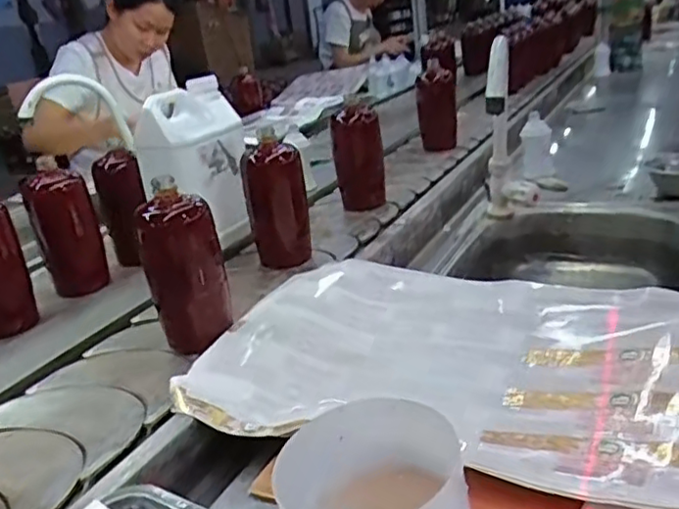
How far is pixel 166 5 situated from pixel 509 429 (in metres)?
1.675

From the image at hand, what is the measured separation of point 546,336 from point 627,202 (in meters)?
0.532

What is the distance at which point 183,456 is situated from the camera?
0.577 metres

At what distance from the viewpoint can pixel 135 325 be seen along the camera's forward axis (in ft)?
2.642

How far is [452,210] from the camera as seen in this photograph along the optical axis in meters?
1.289

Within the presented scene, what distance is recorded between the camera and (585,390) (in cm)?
57.9

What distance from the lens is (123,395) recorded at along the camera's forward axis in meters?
0.661

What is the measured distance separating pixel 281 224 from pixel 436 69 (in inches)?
34.72

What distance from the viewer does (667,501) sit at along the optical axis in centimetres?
42.3

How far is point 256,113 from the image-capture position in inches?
85.74

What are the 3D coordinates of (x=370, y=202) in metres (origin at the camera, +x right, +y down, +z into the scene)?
(0.057, -0.096, 1.187)

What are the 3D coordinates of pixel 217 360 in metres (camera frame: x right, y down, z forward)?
(-0.126, 0.110, 0.671)

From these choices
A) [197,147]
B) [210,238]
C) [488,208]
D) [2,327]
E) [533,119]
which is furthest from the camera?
[533,119]

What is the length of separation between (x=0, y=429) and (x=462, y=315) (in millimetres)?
493

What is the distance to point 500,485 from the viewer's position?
18.56 inches

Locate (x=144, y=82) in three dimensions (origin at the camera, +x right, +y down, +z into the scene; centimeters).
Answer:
(-60.6, -53.5, 202.4)

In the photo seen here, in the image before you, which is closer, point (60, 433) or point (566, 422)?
point (566, 422)

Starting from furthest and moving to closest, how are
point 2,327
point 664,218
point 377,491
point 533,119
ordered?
1. point 533,119
2. point 664,218
3. point 2,327
4. point 377,491

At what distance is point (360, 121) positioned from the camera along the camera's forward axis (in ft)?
3.672

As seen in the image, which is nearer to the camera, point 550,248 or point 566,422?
point 566,422

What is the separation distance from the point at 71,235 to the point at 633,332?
73.9cm

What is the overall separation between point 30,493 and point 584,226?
35.68 inches

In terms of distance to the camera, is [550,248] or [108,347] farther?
[550,248]
